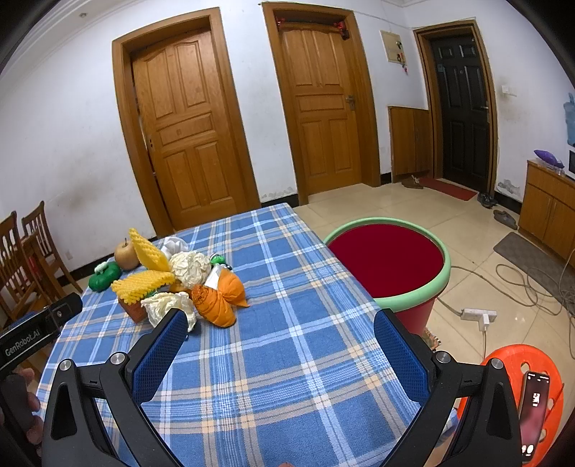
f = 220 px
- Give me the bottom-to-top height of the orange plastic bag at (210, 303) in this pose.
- The orange plastic bag at (210, 303) stands 4.6 cm high.
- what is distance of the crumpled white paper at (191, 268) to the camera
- Relative to the camera, the crumpled white paper at (191, 268) sits at a depth of 27.7 cm.
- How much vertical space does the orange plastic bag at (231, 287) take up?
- The orange plastic bag at (231, 287) stands 3.8 cm high.
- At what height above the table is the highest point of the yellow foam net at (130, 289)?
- Measured up from the table, the highest point of the yellow foam net at (130, 289) is at 7.0 cm.
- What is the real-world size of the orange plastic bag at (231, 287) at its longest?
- The actual length of the orange plastic bag at (231, 287) is close to 5.2 cm.
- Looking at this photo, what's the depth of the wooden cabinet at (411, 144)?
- Looking through the camera, the wooden cabinet at (411, 144) is about 205.5 cm away.
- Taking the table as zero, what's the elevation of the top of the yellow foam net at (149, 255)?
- The top of the yellow foam net at (149, 255) is 11.2 cm above the table.
